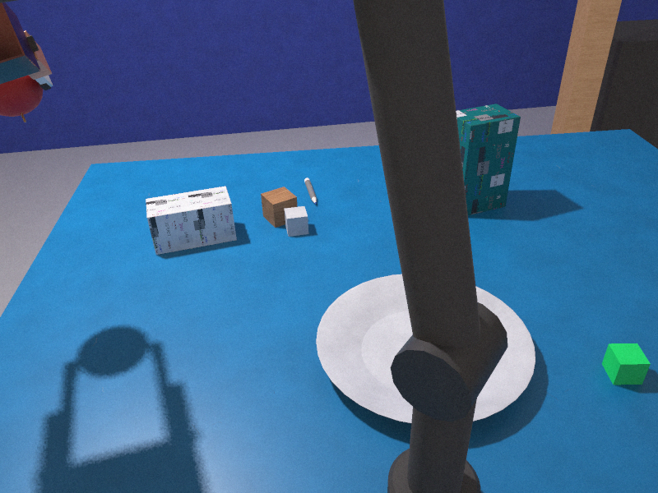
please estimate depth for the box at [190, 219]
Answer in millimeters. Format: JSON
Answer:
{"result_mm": 875}
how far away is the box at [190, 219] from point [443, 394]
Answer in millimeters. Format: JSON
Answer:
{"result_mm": 582}
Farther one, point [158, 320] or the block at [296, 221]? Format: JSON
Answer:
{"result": "block at [296, 221]"}
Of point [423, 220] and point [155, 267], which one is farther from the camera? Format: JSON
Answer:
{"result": "point [155, 267]"}
